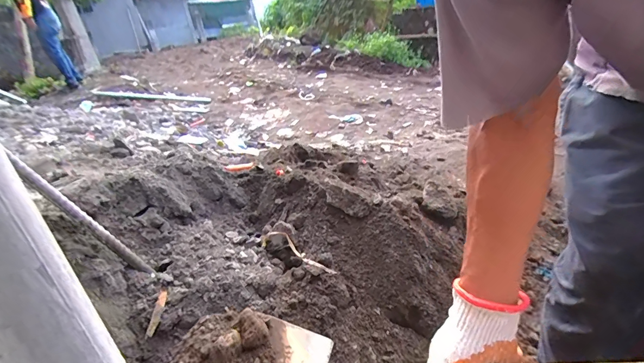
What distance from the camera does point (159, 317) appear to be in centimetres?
73.5

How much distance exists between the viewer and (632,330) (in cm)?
44.3

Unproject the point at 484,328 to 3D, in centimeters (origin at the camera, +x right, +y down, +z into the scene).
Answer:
(16.6, 15.1, 34.8)

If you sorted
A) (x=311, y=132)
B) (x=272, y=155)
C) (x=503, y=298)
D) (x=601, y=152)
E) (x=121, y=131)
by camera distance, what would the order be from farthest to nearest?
(x=311, y=132) > (x=121, y=131) > (x=272, y=155) > (x=601, y=152) > (x=503, y=298)

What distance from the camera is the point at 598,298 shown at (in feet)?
1.334

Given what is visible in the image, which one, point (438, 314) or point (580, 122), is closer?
point (580, 122)

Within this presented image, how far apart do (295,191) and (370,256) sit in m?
0.292

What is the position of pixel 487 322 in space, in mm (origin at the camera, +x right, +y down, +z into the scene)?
(170, 145, 348)

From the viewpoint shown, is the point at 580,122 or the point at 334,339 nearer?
the point at 580,122

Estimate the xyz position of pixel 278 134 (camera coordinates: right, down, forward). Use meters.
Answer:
(-0.358, -0.384, 2.775)

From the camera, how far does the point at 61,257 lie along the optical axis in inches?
6.07

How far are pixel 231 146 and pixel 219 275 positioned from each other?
1.765 m

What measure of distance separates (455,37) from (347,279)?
651 mm

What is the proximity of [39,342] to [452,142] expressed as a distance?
206.1 cm

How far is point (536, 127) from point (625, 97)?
15.0 cm

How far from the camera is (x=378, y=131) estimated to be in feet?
8.118

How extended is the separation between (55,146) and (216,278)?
4.927 feet

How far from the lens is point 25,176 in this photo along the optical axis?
0.669m

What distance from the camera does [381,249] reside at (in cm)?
84.7

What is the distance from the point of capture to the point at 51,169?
3.247ft

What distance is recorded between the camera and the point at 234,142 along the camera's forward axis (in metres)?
2.568

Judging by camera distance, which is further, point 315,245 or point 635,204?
point 315,245

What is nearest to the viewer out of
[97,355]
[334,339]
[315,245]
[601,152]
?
[97,355]
